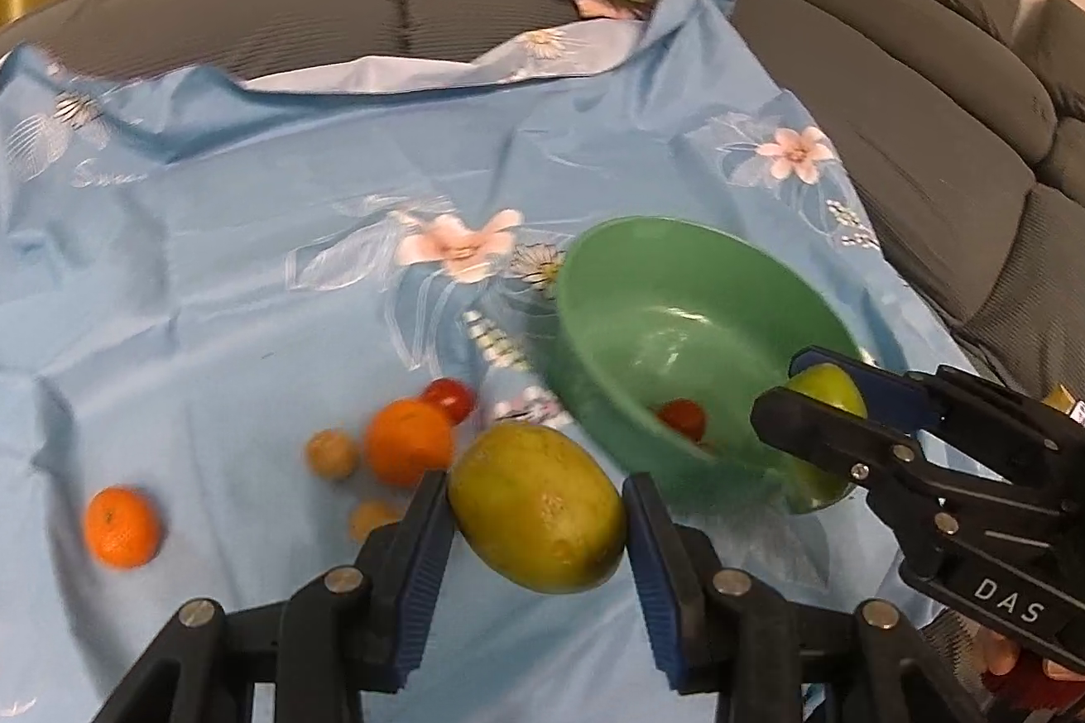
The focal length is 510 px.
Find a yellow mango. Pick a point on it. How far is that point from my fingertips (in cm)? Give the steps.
Where the fingertips would meet: pixel (543, 488), depth ≈ 13.1 cm
Yellow mango: pixel (536, 518), depth ≈ 9.9 cm
Ahead = object depth - fingertip depth = 9.9 - 13.1 = -3.2 cm
Right of the fingertips ≈ -0.1 cm
Down from the fingertips ≈ -0.2 cm
Straight-line distance = sqrt(ahead^2 + right^2 + down^2) = sqrt((-3.2)^2 + (-0.1)^2 + (-0.2)^2) = 3.2 cm
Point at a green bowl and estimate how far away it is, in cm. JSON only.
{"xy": [608, 280], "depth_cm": 33.7}
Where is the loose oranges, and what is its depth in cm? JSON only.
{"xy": [410, 438], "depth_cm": 23.4}
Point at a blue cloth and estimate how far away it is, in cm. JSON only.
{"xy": [213, 280], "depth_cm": 27.8}
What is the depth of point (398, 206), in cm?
39.6
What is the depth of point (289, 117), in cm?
47.1
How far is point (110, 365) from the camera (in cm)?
22.5
